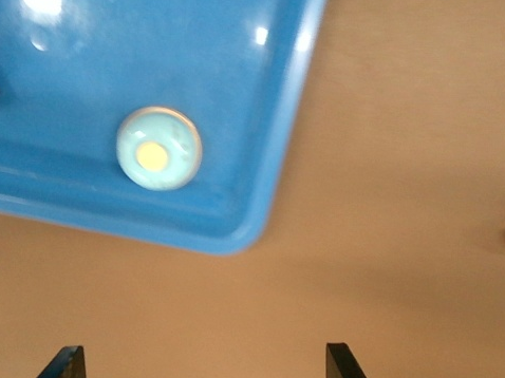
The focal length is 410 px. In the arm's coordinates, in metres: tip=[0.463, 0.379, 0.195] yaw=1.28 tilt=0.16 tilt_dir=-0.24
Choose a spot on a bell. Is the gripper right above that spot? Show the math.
Bell: pixel (160, 148)
Spot straight below the gripper: (215, 212)
Error right in the picture ≈ -0.037 m
Error up in the picture ≈ 0.060 m
Picture right, in the arm's axes = (cos(yaw), sin(yaw)) = (cos(1.28), sin(1.28)) = (0.287, 0.958)
Picture up, in the arm's axes = (-sin(yaw), cos(yaw)) = (-0.958, 0.287)
Move = error right × picture right + error up × picture up = -0.037 × (0.287, 0.958) + 0.060 × (-0.958, 0.287) = (-0.068, -0.018) m
New position = tip + move = (0.463, 0.379) + (-0.068, -0.018) = (0.395, 0.361) m
Length of the move = √((-0.068)² + (-0.018)²) = 0.070 m
Lined up (within 0.02 m)? 0.070 ≥ 0.02, so no
